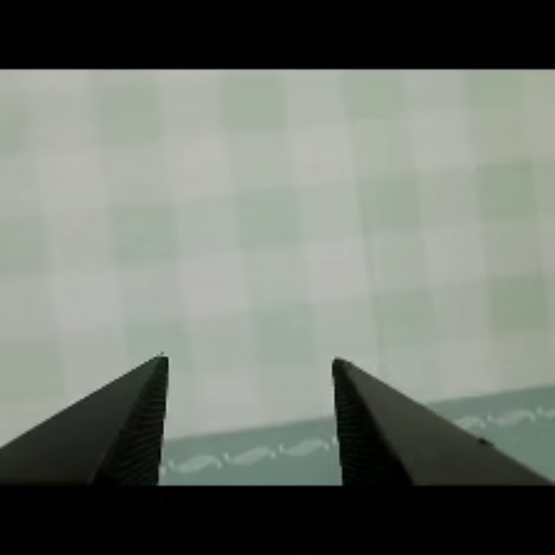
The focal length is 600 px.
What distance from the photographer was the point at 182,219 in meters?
0.36

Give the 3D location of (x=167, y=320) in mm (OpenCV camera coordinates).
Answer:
(-56, 21, 366)

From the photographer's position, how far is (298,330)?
0.37 m

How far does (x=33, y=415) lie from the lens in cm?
36.1

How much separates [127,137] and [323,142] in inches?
4.75

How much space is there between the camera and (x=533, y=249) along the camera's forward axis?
387mm

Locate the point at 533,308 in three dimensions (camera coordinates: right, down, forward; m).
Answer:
(0.180, 0.014, 0.388)

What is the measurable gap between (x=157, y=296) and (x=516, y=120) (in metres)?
0.26

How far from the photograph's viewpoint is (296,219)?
372 millimetres

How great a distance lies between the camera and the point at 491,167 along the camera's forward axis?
383 millimetres

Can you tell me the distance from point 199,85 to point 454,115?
0.16 meters

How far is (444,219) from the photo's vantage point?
1.249ft

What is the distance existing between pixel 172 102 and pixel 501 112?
210mm

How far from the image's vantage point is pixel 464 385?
386 mm

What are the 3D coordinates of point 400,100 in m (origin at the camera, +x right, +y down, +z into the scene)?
(0.089, -0.118, 0.377)

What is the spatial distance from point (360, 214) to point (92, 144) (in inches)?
6.69

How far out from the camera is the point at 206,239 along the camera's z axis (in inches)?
14.45

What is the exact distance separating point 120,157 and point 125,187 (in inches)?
0.72
